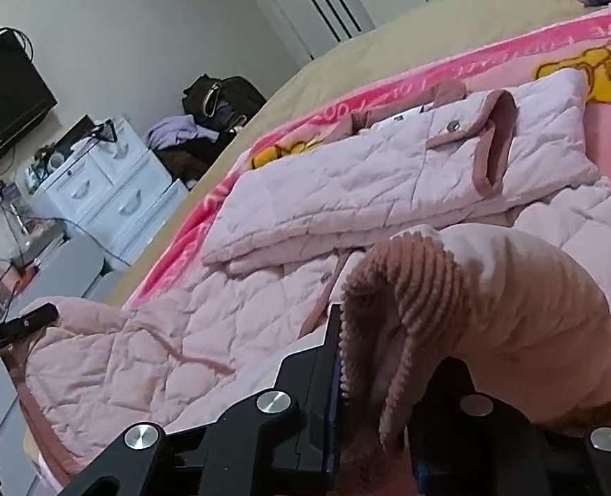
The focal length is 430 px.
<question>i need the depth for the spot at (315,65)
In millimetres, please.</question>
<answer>1660 mm</answer>
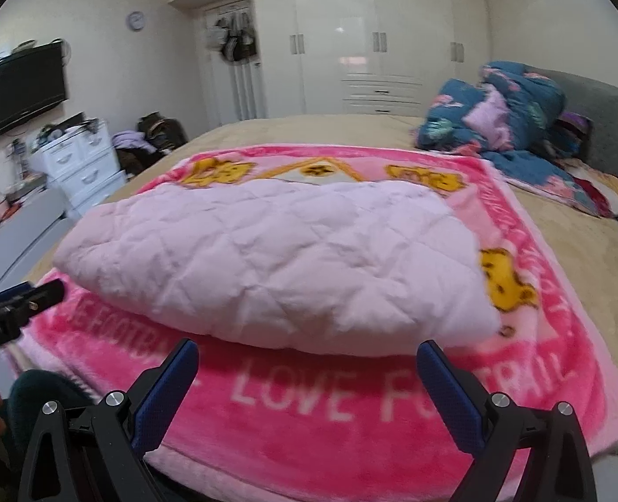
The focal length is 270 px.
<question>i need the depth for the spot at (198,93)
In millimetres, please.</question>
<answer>2882 mm</answer>
